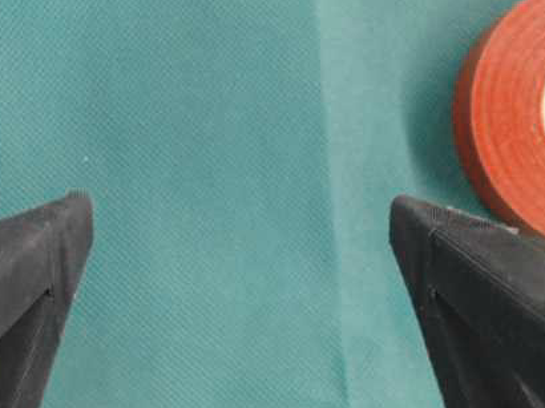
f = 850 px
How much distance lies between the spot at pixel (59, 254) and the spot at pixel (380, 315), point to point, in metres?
0.121m
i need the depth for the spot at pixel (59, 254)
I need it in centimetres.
14.4cm
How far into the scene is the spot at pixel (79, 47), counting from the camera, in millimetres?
233mm
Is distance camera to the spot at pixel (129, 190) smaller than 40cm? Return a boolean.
True
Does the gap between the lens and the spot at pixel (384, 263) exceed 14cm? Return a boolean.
True
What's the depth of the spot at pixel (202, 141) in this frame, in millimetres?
237mm
